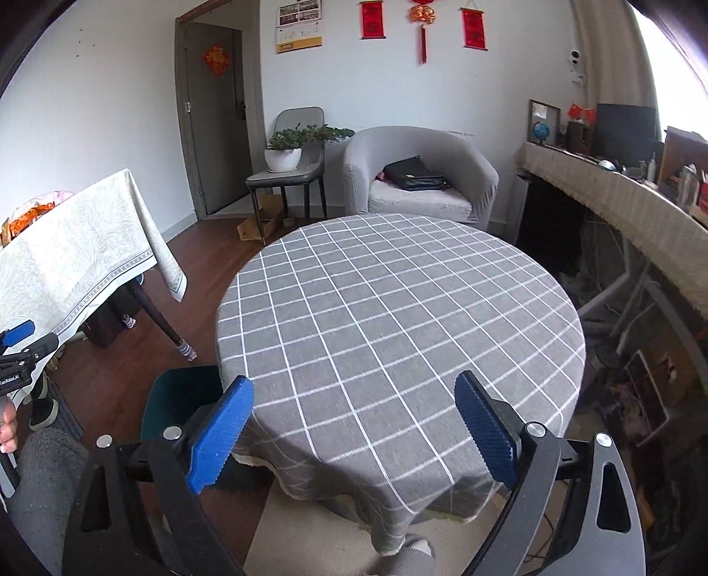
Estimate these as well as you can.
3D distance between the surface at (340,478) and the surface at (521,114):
193.4 centimetres
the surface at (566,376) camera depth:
20.6 centimetres
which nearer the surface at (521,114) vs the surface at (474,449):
the surface at (474,449)
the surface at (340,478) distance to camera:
18.0 centimetres
